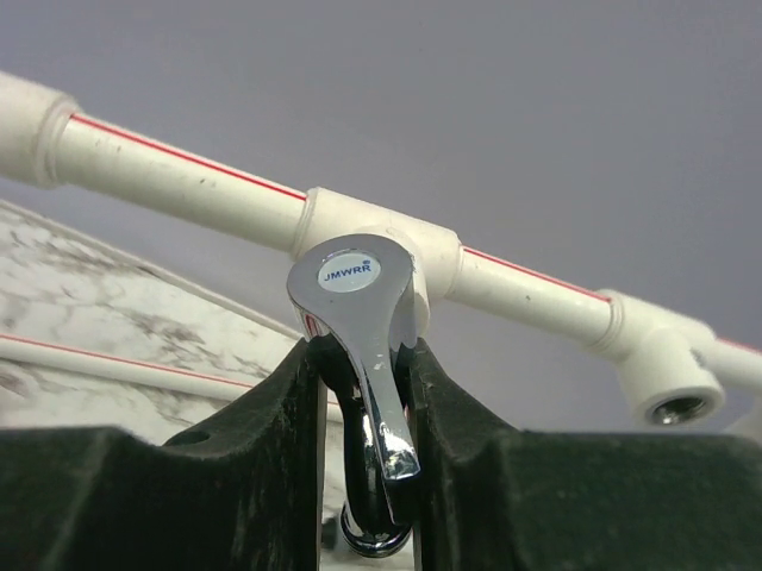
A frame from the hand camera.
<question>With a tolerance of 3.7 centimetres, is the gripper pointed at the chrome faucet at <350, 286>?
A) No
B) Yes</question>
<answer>B</answer>
